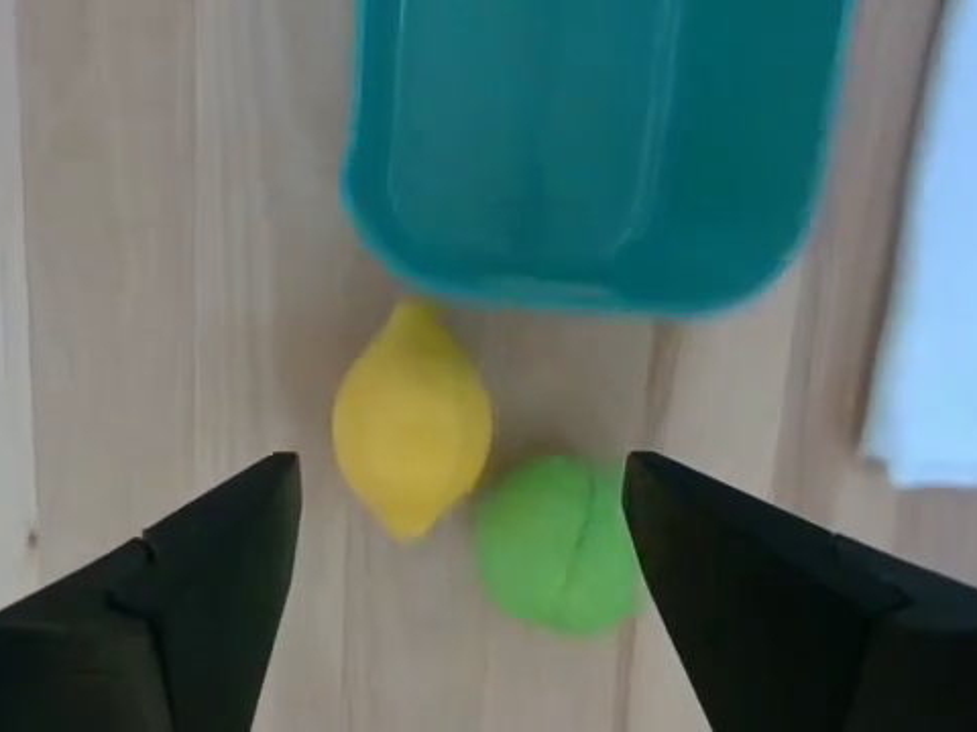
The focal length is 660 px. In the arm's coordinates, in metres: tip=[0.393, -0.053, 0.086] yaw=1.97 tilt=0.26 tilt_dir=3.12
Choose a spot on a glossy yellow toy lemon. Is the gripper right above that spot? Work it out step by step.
Glossy yellow toy lemon: at (414, 415)
Spot straight below the gripper: (424, 422)
Gap right in the image ≈ -0.003 m
Gap up in the image ≈ 0.001 m
Image right, in the arm's axes = (cos(yaw), sin(yaw)) = (cos(1.97), sin(1.97)) = (-0.389, 0.921)
Image up, in the arm's axes = (-sin(yaw), cos(yaw)) = (-0.921, -0.389)
Move = gap right × image right + gap up × image up = -0.003 × (-0.389, 0.921) + 0.001 × (-0.921, -0.389) = (0.000, -0.003) m
Target = tip + move = (0.393, -0.053) + (0.000, -0.003) = (0.393, -0.056) m
Distance to move = √(0.000² + (-0.003)²) = 0.003 m
Lined up (within 0.02 m)? 0.003 < 0.02, so yes
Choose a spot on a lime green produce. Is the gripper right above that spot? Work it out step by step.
Lime green produce: at (554, 547)
Spot straight below the gripper: (424, 422)
Gap right in the image ≈ 0.036 m
Gap up in the image ≈ -0.036 m
Image right, in the arm's axes = (cos(yaw), sin(yaw)) = (cos(1.97), sin(1.97)) = (-0.389, 0.921)
Image up, in the arm's axes = (-sin(yaw), cos(yaw)) = (-0.921, -0.389)
Move = gap right × image right + gap up × image up = 0.036 × (-0.389, 0.921) + (-0.036) × (-0.921, -0.389) = (0.019, 0.047) m
Target = tip + move = (0.393, -0.053) + (0.019, 0.047) = (0.412, -0.006) m
Distance to move = √(0.019² + 0.047²) = 0.051 m
Lined up (within 0.02 m)? 0.051 ≥ 0.02, so no
